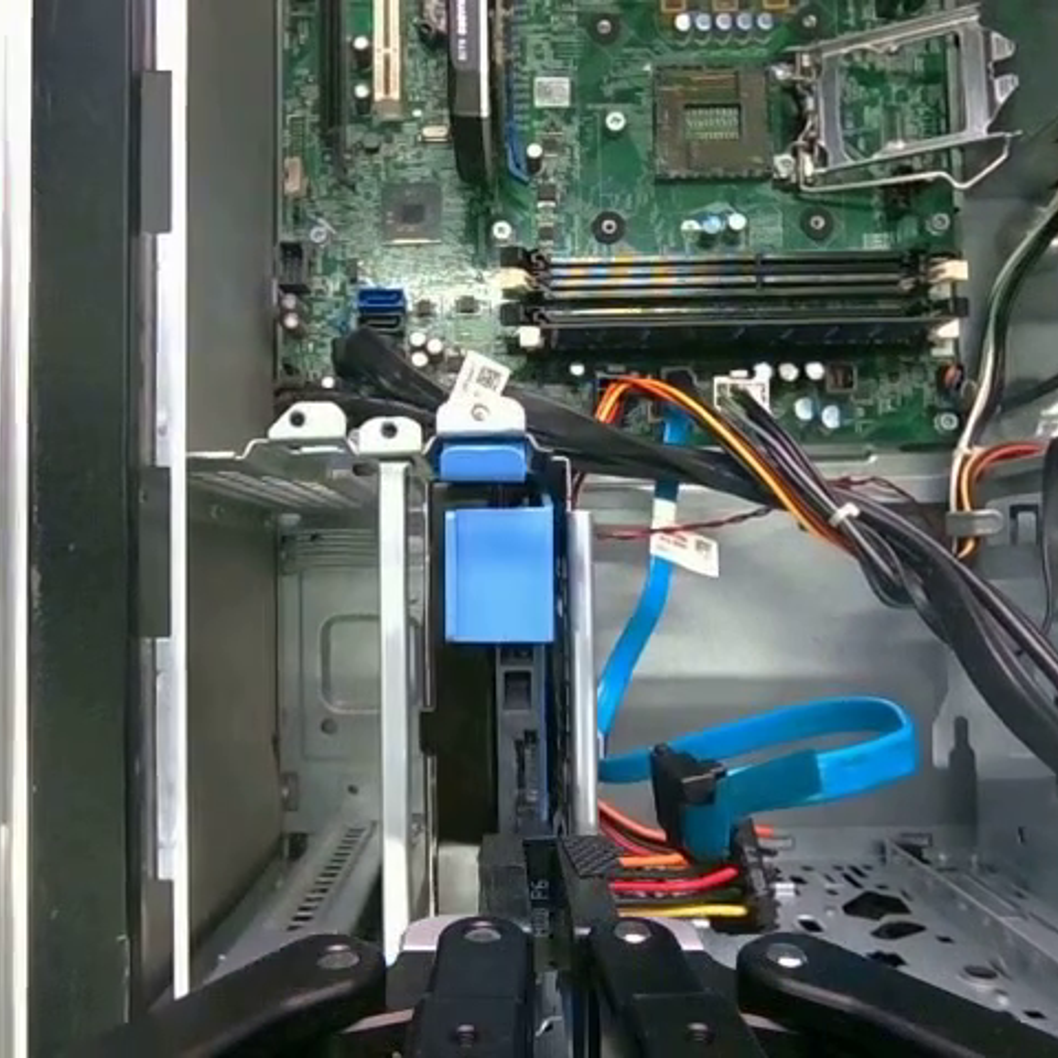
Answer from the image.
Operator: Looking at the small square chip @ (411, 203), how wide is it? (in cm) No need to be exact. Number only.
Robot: 2
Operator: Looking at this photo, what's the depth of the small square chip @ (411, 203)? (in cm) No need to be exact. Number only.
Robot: 32
